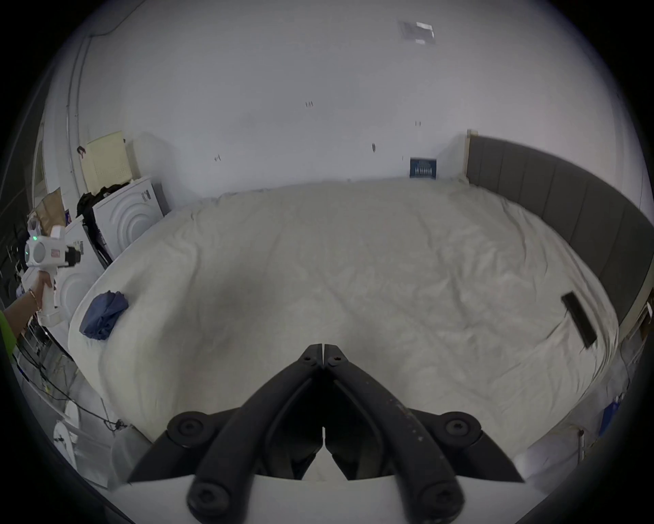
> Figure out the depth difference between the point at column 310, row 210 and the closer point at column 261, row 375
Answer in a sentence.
The point at column 310, row 210 is farther from the camera than the point at column 261, row 375 by 426 mm.
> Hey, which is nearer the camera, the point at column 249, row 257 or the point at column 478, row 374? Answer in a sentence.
Looking at the point at column 249, row 257 and the point at column 478, row 374, what sits nearer the lens is the point at column 478, row 374.
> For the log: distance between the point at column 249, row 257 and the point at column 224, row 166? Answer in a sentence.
As the crow flies, the point at column 249, row 257 to the point at column 224, row 166 is 970 mm.
